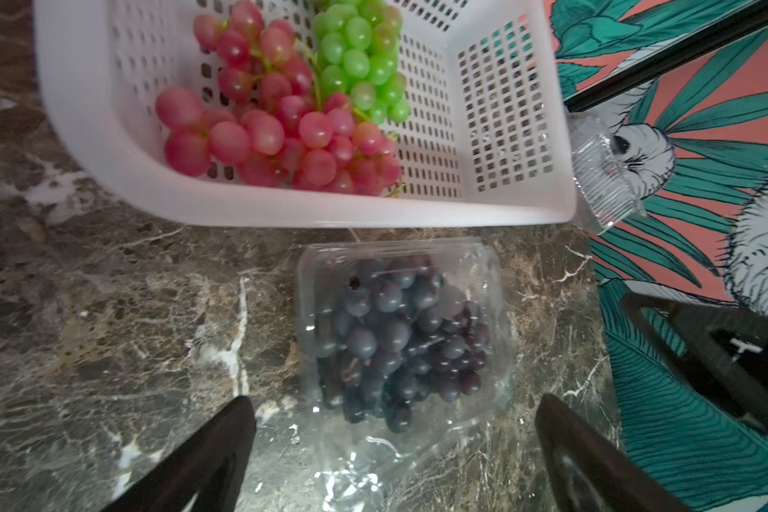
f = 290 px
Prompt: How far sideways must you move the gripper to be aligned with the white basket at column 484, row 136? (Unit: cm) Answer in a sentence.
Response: For the fingers to line up with the white basket at column 484, row 136, the hand should shift 10.6cm right.

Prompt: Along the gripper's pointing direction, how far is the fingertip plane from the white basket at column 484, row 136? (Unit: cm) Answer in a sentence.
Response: The approach-axis offset between the TCP and the white basket at column 484, row 136 is 29.0cm.

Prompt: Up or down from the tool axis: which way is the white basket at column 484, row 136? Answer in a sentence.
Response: In gripper coordinates, pointing straight at the white basket at column 484, row 136 requires the gripper to move up.

